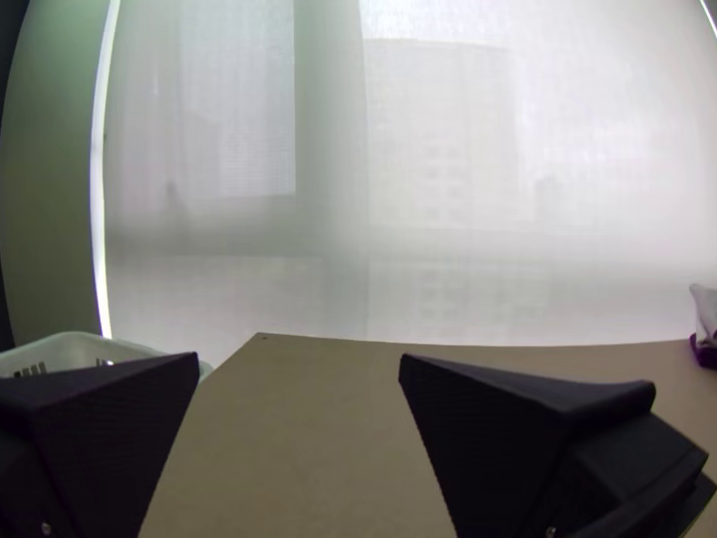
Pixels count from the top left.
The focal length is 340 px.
> In three-dimensional space, how far apart are the spot at pixel 395,151 and the spot at pixel 403,526?
0.531 m
> In three-dimensional space, how far apart are the spot at pixel 367,66 and the spot at pixel 313,33?
0.127 m
> In three-dimensional space, how far apart are the spot at pixel 298,176 and the spot at pixel 405,159?
0.189 m
> Am I right that the spot at pixel 313,33 is closer to the camera than the spot at pixel 403,526, or not? Write 1 for yes and 0 for no.
0
